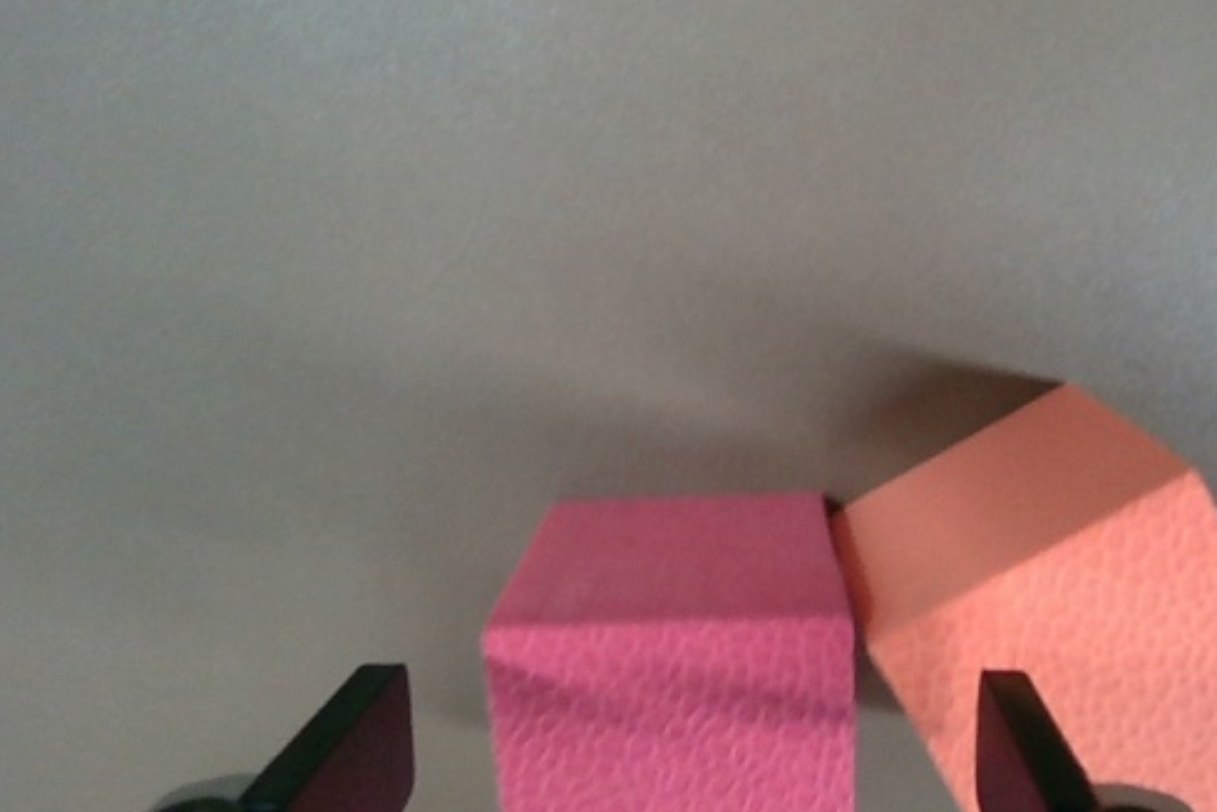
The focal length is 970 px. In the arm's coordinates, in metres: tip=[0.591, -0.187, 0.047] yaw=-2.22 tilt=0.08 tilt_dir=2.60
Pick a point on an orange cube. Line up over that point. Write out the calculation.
Orange cube: at (1094, 609)
Going straight down, the gripper lands at: (692, 722)
Error right in the picture ≈ 0.065 m
Error up in the picture ≈ 0.022 m
Picture right, in the arm's axes = (cos(yaw), sin(yaw)) = (cos(-2.22), sin(-2.22)) = (-0.605, -0.797)
Picture up, in the arm's axes = (-sin(yaw), cos(yaw)) = (0.797, -0.605)
Move = error right × picture right + error up × picture up = 0.065 × (-0.605, -0.797) + 0.022 × (0.797, -0.605) = (-0.022, -0.065) m
New position = tip + move = (0.591, -0.187) + (-0.022, -0.065) = (0.569, -0.252) m
Length of the move = √((-0.022)² + (-0.065)²) = 0.069 m
Lined up before moving (within 0.02 m)? 0.069 ≥ 0.02, so no
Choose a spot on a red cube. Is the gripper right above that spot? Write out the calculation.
Red cube: at (671, 748)
Going straight down, the gripper lands at: (692, 722)
Error right in the picture ≈ -0.003 m
Error up in the picture ≈ -0.001 m
Picture right, in the arm's axes = (cos(yaw), sin(yaw)) = (cos(-2.22), sin(-2.22)) = (-0.605, -0.797)
Picture up, in the arm's axes = (-sin(yaw), cos(yaw)) = (0.797, -0.605)
Move = error right × picture right + error up × picture up = -0.003 × (-0.605, -0.797) + (-0.001) × (0.797, -0.605) = (0.001, 0.003) m
New position = tip + move = (0.591, -0.187) + (0.001, 0.003) = (0.592, -0.184) m
Length of the move = √(0.001² + 0.003²) = 0.003 m
Lined up (within 0.02 m)? 0.003 < 0.02, so yes
